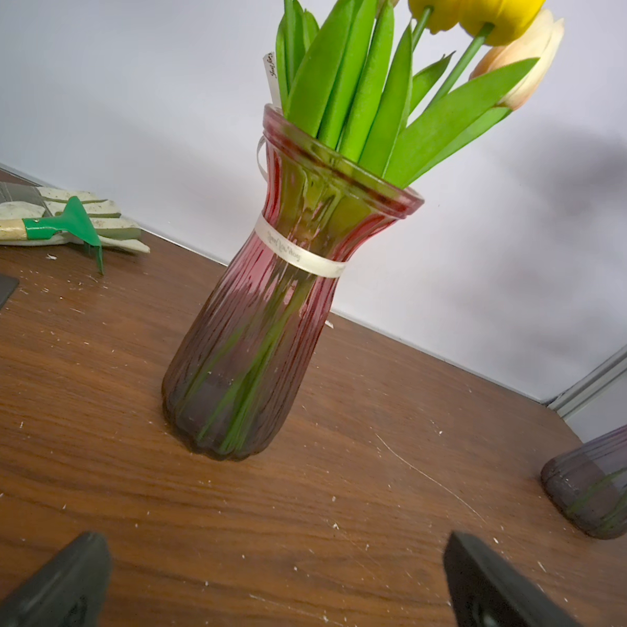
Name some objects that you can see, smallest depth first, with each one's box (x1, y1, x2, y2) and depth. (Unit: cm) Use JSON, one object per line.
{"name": "yellow tulip", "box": [471, 9, 564, 110], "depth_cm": 17.9}
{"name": "pink glass vase", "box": [162, 106, 423, 459], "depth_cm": 23.9}

